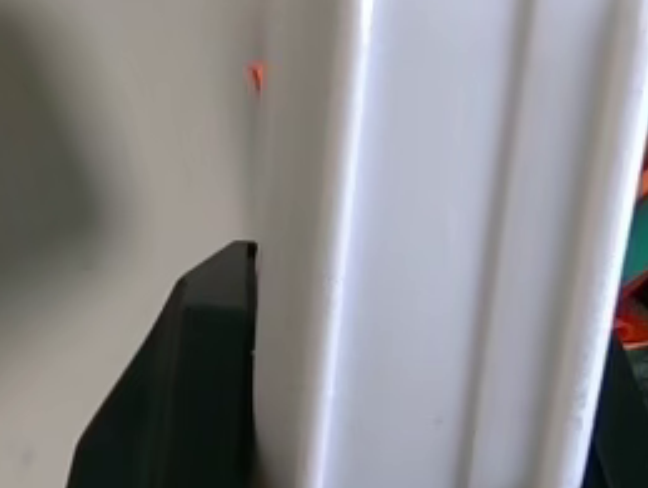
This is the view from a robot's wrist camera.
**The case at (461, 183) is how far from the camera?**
Looks like 7.7 cm.

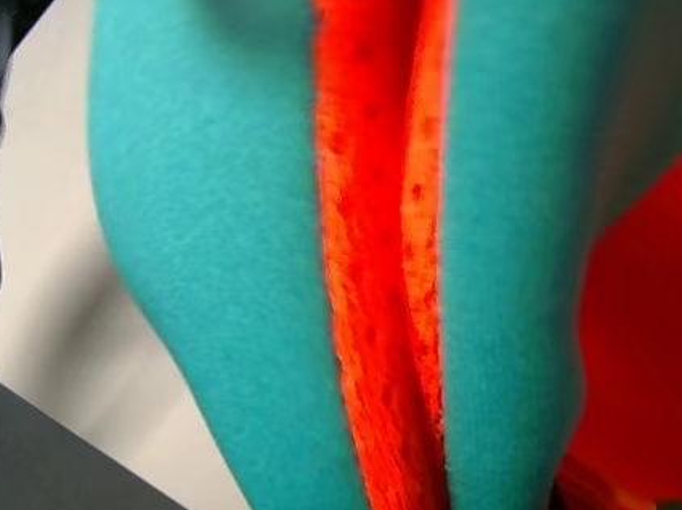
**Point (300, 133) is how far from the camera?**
Looks like 6.3 cm.

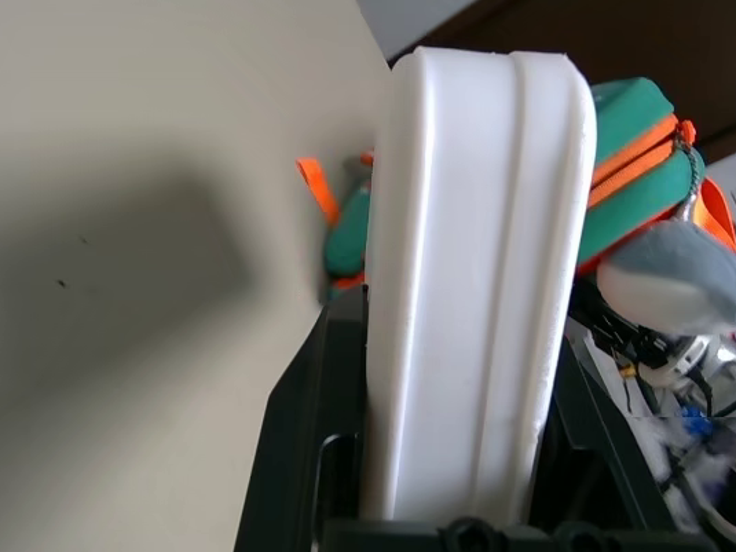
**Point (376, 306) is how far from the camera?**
Looks like 8.2 cm.

